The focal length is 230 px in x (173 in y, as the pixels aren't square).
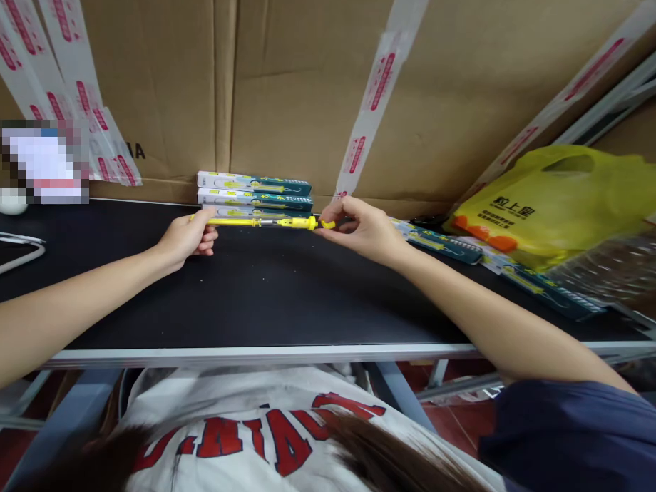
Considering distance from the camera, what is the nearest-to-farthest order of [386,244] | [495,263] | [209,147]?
[386,244], [209,147], [495,263]

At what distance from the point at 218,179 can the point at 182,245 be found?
0.235m

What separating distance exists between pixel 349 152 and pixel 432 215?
1.003ft

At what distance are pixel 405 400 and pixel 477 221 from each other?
445 millimetres

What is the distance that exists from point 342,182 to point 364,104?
0.163m

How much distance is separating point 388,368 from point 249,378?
27.7 centimetres

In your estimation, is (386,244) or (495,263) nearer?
(386,244)

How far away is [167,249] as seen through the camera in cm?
22.4

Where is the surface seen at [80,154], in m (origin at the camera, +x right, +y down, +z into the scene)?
(-0.433, -0.219, 0.318)

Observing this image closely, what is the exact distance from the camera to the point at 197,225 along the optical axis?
255mm

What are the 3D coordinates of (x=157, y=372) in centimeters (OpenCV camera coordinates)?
(-30.1, 30.4, 34.0)

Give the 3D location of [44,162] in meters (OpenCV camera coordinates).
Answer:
(-0.440, -0.180, 0.266)

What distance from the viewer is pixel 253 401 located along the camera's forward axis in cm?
23.5

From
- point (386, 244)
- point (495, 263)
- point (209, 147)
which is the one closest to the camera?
point (386, 244)

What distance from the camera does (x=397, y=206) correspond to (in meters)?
0.609

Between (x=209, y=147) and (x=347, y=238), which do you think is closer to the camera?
(x=347, y=238)

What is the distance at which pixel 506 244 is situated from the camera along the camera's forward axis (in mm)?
529

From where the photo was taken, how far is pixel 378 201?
58.2 cm

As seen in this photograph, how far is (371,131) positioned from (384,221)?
0.286 meters

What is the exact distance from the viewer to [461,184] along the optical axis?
0.639 metres

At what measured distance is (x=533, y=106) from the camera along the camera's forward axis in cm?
56.2

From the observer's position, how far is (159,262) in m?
0.213
